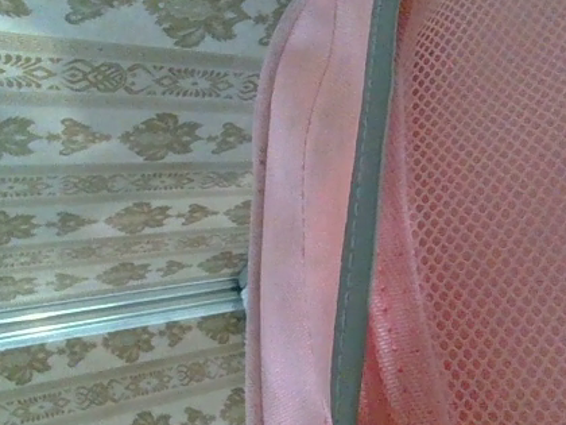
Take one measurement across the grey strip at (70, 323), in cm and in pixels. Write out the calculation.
True size: about 4.9 cm
Opposite edges: (67, 301), (72, 336)
Size in pixels = sqrt((72 - 67)^2 + (336 - 301)^2) = 35 px
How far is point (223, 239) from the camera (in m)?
0.699
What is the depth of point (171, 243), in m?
0.664
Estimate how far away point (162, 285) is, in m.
0.771
